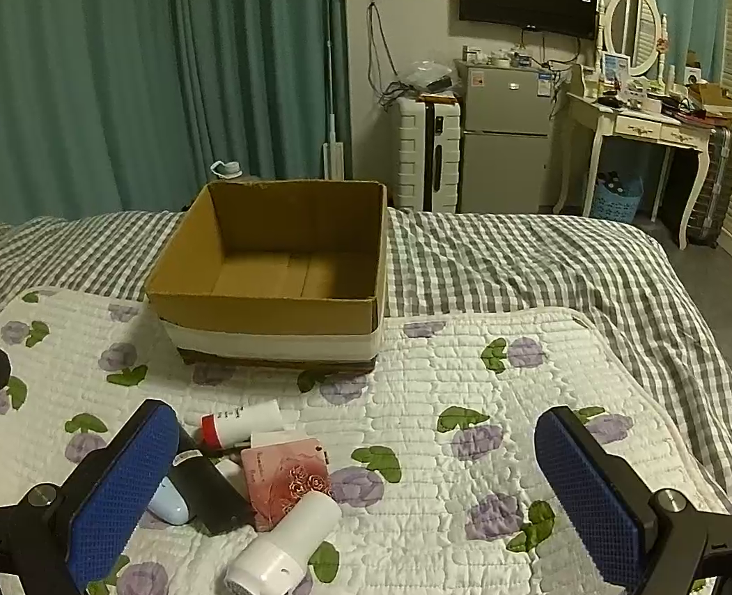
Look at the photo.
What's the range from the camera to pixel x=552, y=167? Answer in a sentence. The range from the camera to pixel x=552, y=167 is 209 cm.
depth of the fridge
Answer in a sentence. From the look of it, the fridge is 173 cm from the camera.
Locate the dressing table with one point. x=631, y=127
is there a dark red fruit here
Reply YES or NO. NO
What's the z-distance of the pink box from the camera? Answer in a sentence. Relative to the camera, the pink box sits at a depth of 32 cm.
